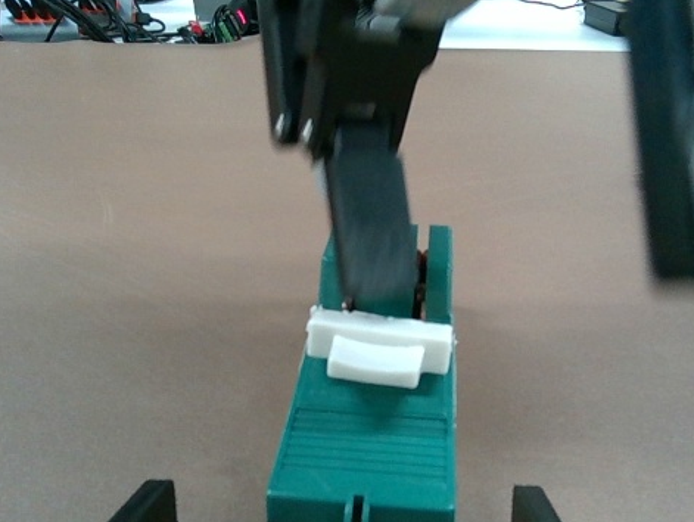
Distance of the spot at pixel [678, 56] from the lens, in cm? Just the number.
10
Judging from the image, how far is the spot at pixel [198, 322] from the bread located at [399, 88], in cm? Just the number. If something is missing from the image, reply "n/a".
n/a
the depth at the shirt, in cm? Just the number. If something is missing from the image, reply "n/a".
n/a
